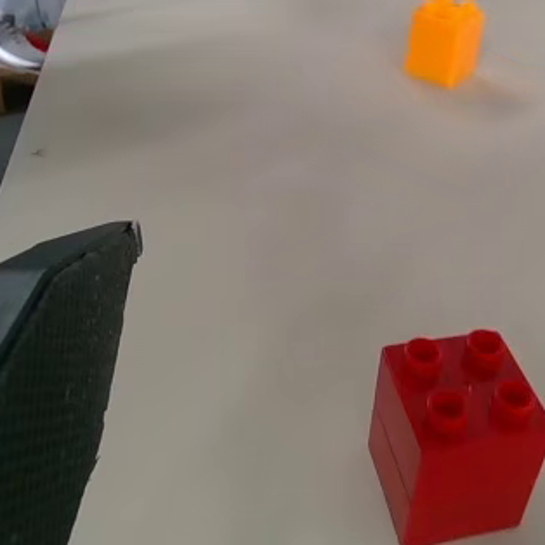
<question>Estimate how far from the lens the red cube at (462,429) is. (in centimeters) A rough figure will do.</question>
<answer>14 cm</answer>
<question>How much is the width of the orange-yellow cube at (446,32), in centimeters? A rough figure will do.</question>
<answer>4 cm</answer>
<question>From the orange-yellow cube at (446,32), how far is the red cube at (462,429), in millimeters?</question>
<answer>267 mm</answer>
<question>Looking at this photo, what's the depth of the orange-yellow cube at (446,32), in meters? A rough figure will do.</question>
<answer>0.37 m</answer>
